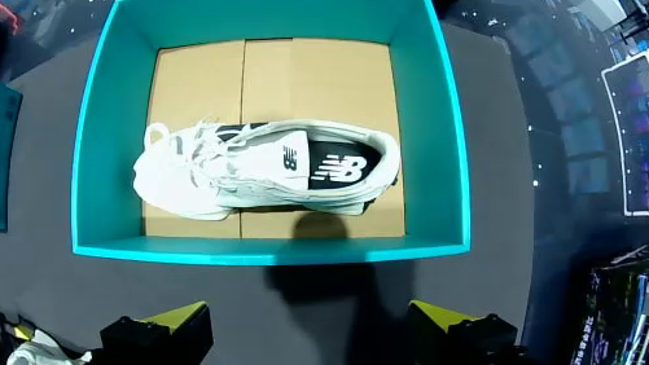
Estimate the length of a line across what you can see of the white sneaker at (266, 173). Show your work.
Real size ≈ 7.4 cm
Opposite edges: (265, 124), (267, 205)
Apparent size = √((267 - 265)² + (205 - 124)²) = 81 px
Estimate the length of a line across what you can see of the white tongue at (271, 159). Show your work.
Real size ≈ 6.9 cm
Opposite edges: (232, 159), (308, 159)
Apparent size = 308 - 232 = 76 px
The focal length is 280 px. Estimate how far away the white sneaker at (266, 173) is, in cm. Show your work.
Depth = focal length · real size / apparent size = 280 · 7.4 / 81 = 25.6 cm
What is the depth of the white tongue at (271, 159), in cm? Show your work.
Depth = focal length · real size / apparent size = 280 · 6.9 / 76 = 25.4 cm
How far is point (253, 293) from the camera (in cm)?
33.7
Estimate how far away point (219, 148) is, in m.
0.247
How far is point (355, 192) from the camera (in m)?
0.245
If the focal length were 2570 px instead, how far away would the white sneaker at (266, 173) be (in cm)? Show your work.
Depth = focal length · real size / apparent size = 2570 · 7.4 / 81 = 234.8 cm
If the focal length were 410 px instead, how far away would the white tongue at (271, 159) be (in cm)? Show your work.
Depth = focal length · real size / apparent size = 410 · 6.9 / 76 = 37.2 cm
